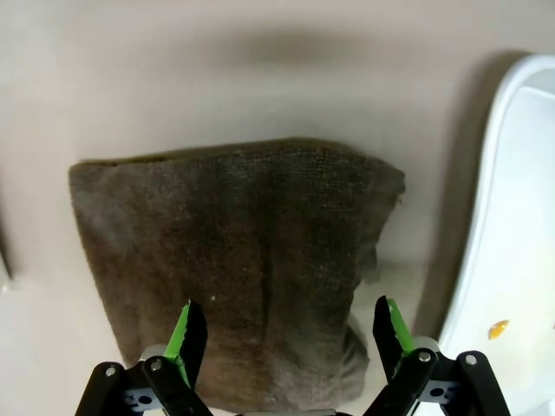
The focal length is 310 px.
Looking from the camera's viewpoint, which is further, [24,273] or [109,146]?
[24,273]

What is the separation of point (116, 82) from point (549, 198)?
24.4cm

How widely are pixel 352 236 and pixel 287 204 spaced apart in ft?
0.099

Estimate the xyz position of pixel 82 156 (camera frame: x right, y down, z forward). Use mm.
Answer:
(-99, -30, 138)

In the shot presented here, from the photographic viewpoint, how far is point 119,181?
0.134 meters

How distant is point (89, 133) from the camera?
5.29 inches

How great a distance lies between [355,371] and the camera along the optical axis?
6.38 inches

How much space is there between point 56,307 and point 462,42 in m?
0.288

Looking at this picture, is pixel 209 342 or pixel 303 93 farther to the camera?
pixel 209 342

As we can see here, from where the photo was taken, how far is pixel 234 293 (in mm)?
148

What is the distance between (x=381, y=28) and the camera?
0.116m

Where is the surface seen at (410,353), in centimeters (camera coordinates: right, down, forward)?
(4.3, 4.4, 8.8)

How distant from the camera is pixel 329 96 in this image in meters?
0.128

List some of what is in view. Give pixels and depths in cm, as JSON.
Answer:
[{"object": "cloth", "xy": [243, 251], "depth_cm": 14.0}]

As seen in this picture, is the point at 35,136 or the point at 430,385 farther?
the point at 35,136

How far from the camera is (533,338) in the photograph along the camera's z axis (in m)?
0.179

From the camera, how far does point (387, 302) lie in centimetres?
12.3

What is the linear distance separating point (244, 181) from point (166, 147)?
0.134 feet
